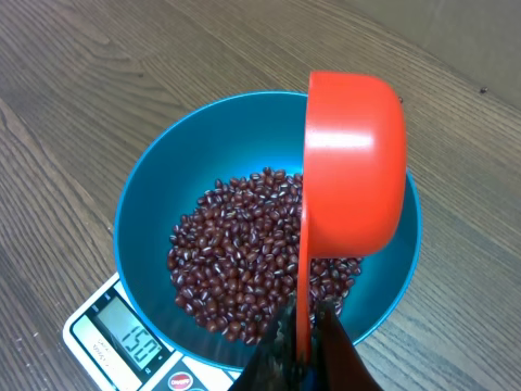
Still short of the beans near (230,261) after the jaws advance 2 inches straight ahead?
yes
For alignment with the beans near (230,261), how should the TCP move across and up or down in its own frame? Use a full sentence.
The in-plane displacement from the gripper axis to the beans near (230,261) amounts to 0.053 meters left and 0.059 meters down.
